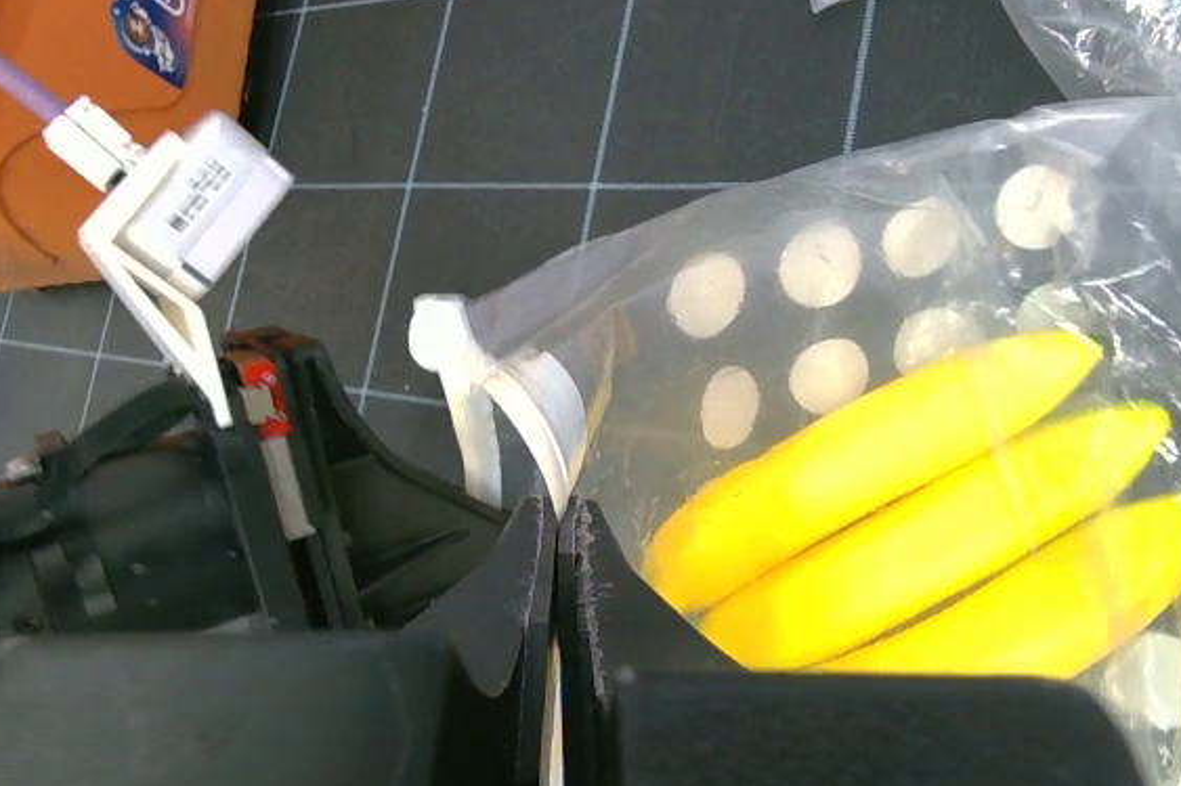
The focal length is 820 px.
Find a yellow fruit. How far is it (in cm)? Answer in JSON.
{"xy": [982, 516], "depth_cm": 24.7}
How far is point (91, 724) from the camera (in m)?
0.032
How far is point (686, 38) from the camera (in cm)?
36.3
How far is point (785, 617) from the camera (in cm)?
24.9
